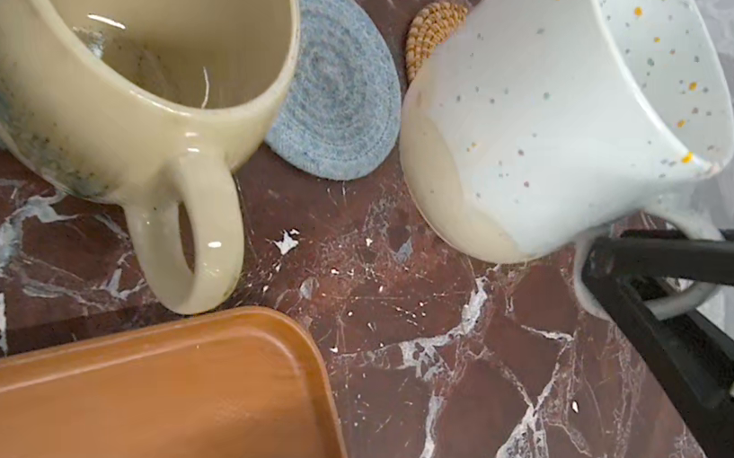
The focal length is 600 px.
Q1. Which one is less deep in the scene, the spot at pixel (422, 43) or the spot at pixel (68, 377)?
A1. the spot at pixel (68, 377)

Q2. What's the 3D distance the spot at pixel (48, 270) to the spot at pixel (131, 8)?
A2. 10.0 cm

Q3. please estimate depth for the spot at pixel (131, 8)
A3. 25.5 cm

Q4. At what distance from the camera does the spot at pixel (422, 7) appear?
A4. 41.0 cm

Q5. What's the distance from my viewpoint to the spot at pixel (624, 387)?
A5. 45.3 cm

